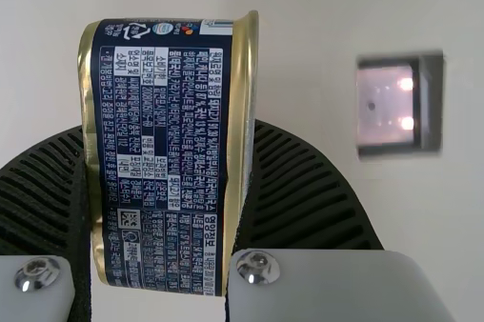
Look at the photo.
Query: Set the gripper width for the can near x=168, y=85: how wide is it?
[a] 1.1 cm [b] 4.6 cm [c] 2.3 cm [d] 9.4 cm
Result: [b] 4.6 cm
